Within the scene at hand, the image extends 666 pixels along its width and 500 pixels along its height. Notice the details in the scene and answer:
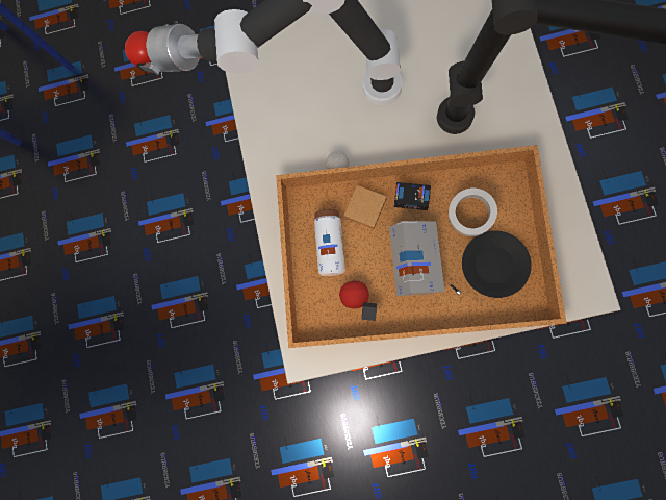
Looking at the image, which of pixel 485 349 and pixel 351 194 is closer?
pixel 351 194

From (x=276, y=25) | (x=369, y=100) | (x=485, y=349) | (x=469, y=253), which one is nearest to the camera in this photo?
(x=276, y=25)

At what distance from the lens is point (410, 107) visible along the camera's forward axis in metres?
1.299

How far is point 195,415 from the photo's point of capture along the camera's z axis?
192.0 centimetres

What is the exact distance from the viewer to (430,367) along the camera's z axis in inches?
73.51

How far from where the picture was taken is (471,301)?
120.5cm

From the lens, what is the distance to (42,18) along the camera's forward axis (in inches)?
88.98

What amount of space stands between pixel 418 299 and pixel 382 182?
295 mm

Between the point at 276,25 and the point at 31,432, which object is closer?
the point at 276,25

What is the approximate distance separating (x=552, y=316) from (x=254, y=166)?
789 mm

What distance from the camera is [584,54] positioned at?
6.562ft

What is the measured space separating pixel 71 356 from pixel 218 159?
3.096 feet

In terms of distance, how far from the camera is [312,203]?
4.200 ft

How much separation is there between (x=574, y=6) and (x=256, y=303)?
4.750 ft

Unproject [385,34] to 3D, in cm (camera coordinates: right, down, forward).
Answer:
(11.4, -46.5, 113.1)

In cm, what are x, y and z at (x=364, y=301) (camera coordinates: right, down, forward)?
(7.2, 11.6, 117.8)

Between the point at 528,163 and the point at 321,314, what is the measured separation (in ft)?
1.974

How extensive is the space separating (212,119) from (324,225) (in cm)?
111.7

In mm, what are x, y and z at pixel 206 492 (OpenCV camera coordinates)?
(-453, 867, 1871)

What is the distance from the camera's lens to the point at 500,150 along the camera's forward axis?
3.882 ft

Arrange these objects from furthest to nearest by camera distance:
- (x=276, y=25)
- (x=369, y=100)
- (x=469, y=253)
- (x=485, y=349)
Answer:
(x=485, y=349)
(x=369, y=100)
(x=469, y=253)
(x=276, y=25)

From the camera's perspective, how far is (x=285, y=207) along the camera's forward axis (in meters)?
1.250

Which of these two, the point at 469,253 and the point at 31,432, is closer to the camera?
the point at 469,253
